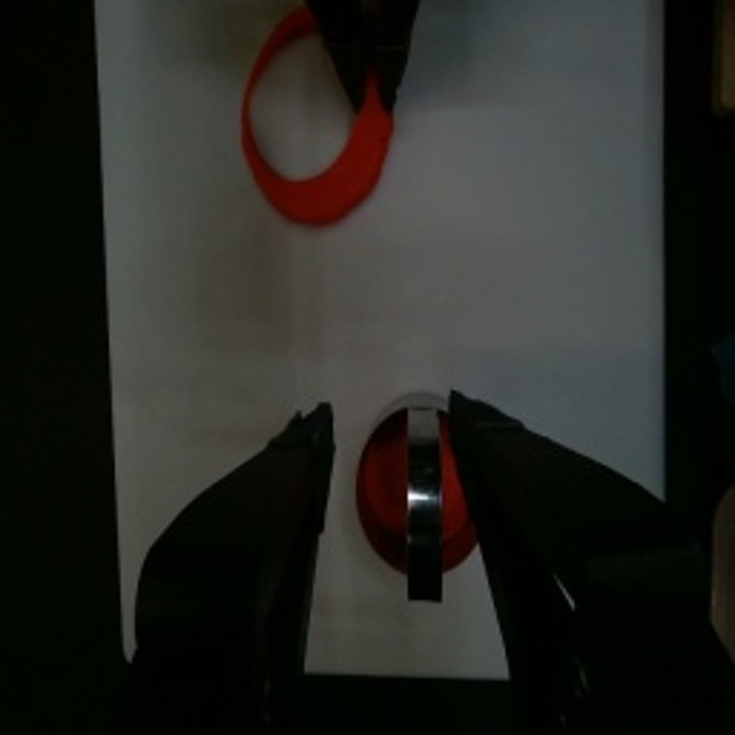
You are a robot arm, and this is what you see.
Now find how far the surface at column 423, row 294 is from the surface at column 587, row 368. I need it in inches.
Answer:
about 3 in
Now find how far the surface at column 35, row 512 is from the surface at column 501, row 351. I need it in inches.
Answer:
about 9 in
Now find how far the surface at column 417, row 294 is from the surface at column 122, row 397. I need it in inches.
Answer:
about 6 in
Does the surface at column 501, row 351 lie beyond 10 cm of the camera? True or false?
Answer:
true
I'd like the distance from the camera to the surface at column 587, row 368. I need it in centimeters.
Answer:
about 20 cm
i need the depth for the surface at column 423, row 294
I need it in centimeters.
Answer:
about 20 cm
